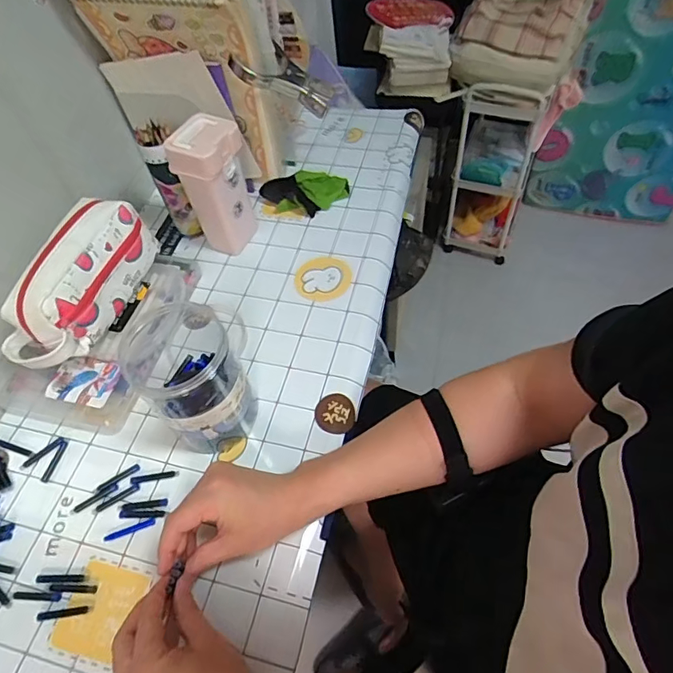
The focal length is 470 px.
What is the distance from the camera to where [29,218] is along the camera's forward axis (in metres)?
0.591

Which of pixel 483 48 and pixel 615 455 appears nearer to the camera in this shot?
pixel 615 455

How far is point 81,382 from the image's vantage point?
1.846 ft

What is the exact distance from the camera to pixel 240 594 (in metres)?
0.450

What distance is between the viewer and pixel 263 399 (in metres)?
0.566

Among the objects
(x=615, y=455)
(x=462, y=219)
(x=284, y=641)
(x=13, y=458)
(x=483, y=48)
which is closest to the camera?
(x=615, y=455)

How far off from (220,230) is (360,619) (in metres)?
0.911

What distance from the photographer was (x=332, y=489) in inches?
17.39

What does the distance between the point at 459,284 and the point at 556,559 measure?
137.7 cm

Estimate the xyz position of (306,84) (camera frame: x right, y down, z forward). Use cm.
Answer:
(-4.2, -35.4, 66.4)

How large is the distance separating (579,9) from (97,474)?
57.91 inches

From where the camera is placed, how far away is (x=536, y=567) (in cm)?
35.7

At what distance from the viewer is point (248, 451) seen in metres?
0.541

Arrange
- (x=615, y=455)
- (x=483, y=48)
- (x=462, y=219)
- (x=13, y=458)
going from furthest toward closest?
(x=462, y=219), (x=483, y=48), (x=13, y=458), (x=615, y=455)

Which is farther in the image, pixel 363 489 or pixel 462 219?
pixel 462 219

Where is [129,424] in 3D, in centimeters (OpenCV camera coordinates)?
(-24.1, 10.3, 55.3)

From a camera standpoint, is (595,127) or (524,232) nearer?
(595,127)

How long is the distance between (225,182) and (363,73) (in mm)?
1066

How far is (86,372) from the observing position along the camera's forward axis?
573mm

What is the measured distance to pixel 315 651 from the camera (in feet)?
3.374

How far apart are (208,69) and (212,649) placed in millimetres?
646

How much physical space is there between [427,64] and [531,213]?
75.5 cm

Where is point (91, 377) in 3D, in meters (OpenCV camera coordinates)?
(-0.293, 0.049, 0.567)
